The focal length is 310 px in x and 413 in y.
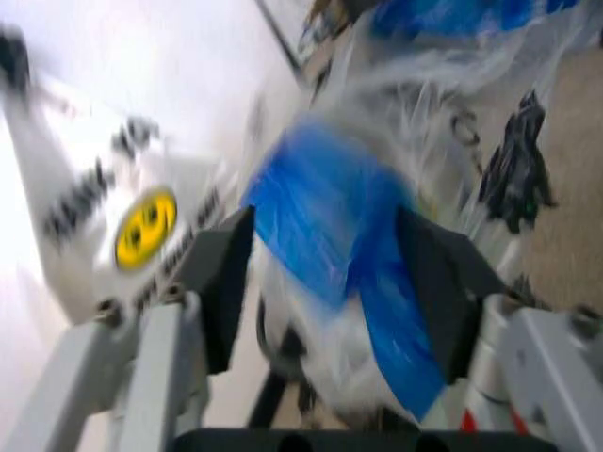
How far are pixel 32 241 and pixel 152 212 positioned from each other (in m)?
0.148

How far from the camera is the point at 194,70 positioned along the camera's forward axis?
0.583 meters

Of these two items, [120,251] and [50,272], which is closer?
[50,272]

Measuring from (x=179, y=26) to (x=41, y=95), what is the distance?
256mm

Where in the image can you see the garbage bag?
(330, 253)

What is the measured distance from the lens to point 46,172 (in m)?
0.396

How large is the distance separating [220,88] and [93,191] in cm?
28.9

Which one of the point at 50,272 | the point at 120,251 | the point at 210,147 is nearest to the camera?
the point at 50,272

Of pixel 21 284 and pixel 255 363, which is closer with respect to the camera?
pixel 21 284

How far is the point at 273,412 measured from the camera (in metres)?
0.599

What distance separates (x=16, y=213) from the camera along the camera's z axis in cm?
37.9

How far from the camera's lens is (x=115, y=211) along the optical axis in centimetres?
44.8

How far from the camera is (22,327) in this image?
37.1 centimetres

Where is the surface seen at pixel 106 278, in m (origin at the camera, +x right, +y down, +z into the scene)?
(-0.276, 0.053, 0.432)

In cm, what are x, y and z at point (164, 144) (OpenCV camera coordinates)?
(-21.4, -10.0, 47.8)

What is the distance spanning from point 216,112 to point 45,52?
26.4 centimetres

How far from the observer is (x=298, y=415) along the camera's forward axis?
0.565 m

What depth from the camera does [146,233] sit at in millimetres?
462
